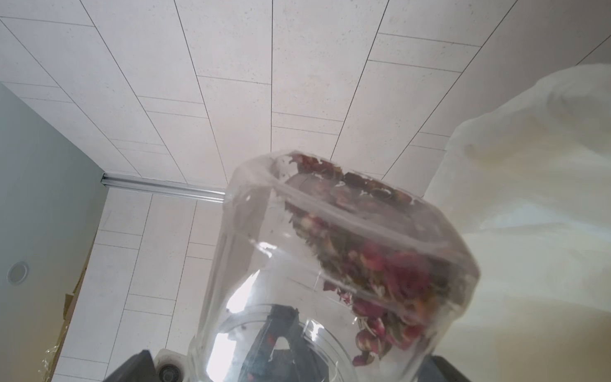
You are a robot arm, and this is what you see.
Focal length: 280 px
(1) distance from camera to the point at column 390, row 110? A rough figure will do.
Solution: 18in
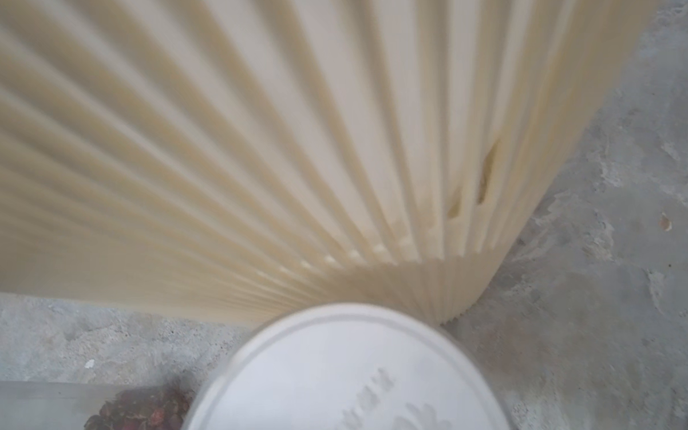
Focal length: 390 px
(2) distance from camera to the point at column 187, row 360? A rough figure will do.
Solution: 12in
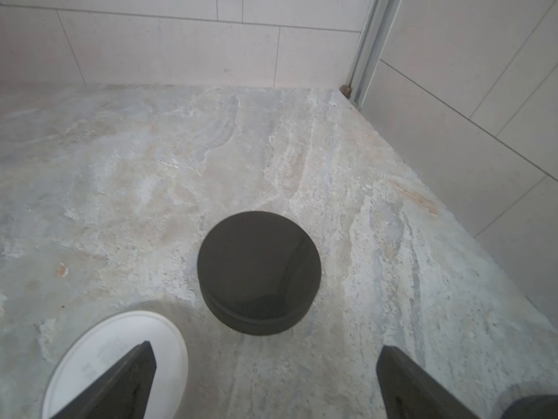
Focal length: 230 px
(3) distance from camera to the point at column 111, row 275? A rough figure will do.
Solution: 6in
